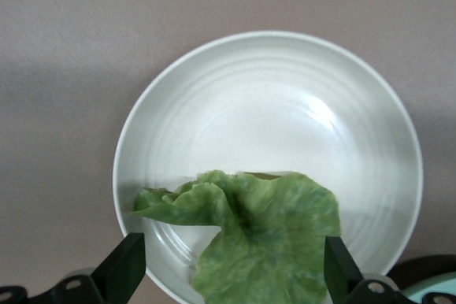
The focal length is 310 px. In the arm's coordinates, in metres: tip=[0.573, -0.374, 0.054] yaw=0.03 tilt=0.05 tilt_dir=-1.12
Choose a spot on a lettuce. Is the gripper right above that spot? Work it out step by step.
Lettuce: pixel (260, 271)
Where the gripper would land: (237, 219)
Error right in the image: about 0.015 m
Error up in the image: about -0.039 m
Image right, in the arm's axes = (cos(yaw), sin(yaw)) = (cos(0.03), sin(0.03)) = (1.000, 0.030)
Image up, in the arm's axes = (-sin(yaw), cos(yaw)) = (-0.030, 1.000)
Move = error right * image right + error up * image up = 0.015 * (1.000, 0.030) + (-0.039) * (-0.030, 1.000) = (0.016, -0.039) m
New position = tip + move = (0.573, -0.374) + (0.016, -0.039) = (0.589, -0.413) m
Length of the move = sqrt(0.016^2 + (-0.039)^2) = 0.042 m
Lined up (within 0.02 m)? 0.042 >= 0.02, so no
